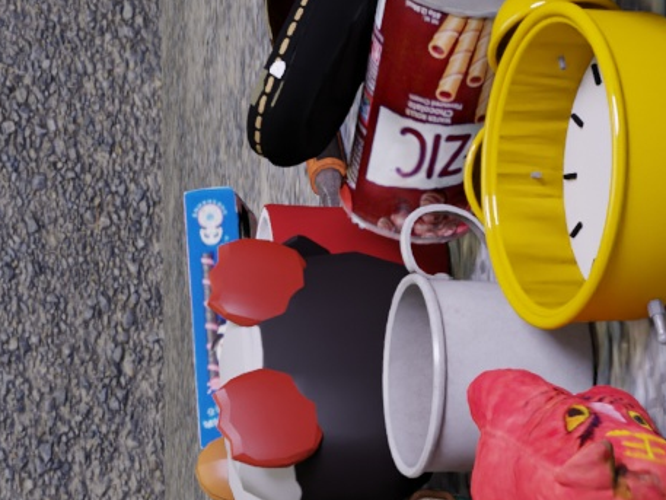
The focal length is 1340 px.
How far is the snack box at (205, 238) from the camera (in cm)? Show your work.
Edge pixels: (203, 188), (218, 437)
Real size ≈ 15.3 cm
Apparent size = √((218 - 203)² + (437 - 188)²) = 249 px
Distance = focal length × real size / apparent size = 1340 × 15.3 / 249 = 82.3 cm
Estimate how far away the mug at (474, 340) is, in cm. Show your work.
Edge pixels: (467, 210), (467, 472)
Real size ≈ 11.0 cm
Apparent size = 472 - 210 = 262 px
Distance = focal length × real size / apparent size = 1340 × 11.0 / 262 = 56.3 cm
